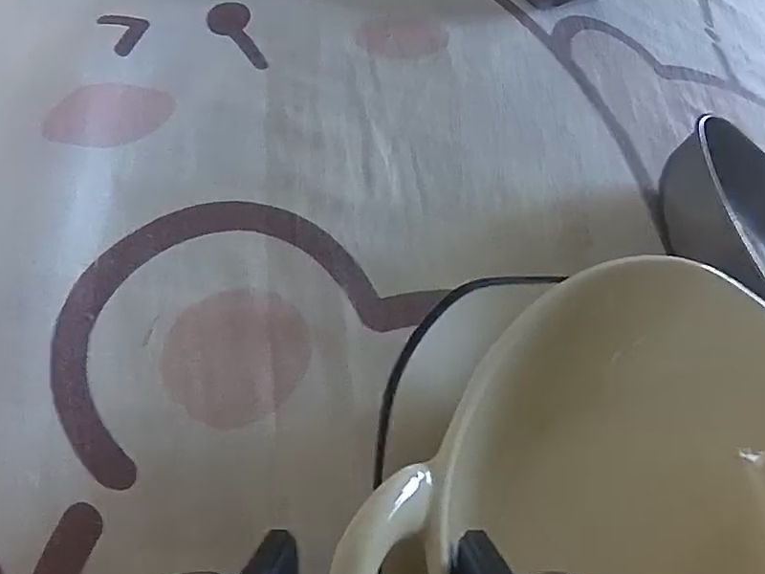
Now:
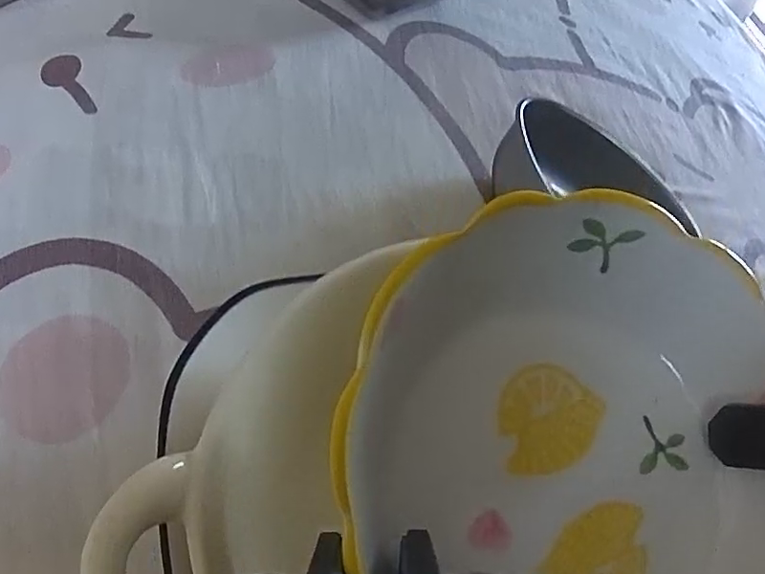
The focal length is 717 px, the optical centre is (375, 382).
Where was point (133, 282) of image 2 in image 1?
[313, 258]
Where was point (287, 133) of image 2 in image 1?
[464, 116]
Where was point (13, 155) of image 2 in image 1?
[178, 103]
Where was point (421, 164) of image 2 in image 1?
[591, 165]
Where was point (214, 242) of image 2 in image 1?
[396, 224]
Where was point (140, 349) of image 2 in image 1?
[321, 333]
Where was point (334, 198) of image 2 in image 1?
[512, 191]
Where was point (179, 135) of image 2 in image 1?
[356, 104]
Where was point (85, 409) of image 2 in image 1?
[260, 393]
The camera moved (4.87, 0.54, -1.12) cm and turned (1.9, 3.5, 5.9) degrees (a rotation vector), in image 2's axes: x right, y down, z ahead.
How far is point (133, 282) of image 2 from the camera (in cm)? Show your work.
Same point in image 1: (313, 258)
Lens distortion: too large to triangulate
Depth by eye: about 24.8 cm
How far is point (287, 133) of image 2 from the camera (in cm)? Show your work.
Same point in image 1: (464, 116)
Lens distortion: too large to triangulate
Depth by eye: about 30.8 cm
